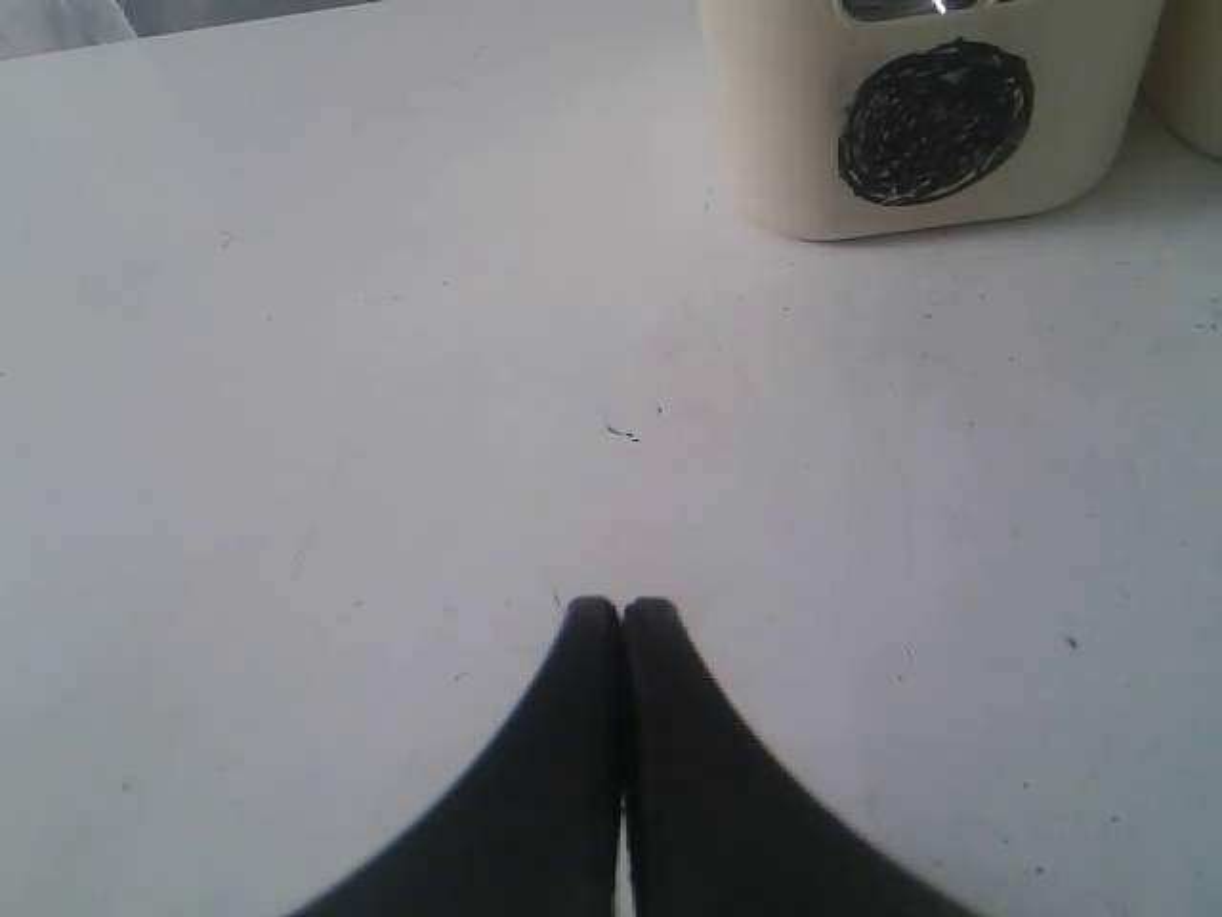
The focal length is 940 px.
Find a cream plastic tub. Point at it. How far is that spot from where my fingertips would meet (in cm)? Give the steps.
Where the fingertips would meet: at (620, 666), depth ~ 12.0 cm
Cream plastic tub: at (986, 113), depth ~ 32.7 cm
Forward = object depth - fingertip depth = 32.7 - 12.0 = 20.7 cm
Right of the fingertips ~ 12.9 cm
Down from the fingertips ~ -13.6 cm
Total distance = sqrt(forward**2 + right**2 + down**2) = sqrt(20.7**2 + 12.9**2 + (-13.6)**2) = 27.9 cm
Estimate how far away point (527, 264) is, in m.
0.401
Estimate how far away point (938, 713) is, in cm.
23.3
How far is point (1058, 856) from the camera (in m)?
0.207
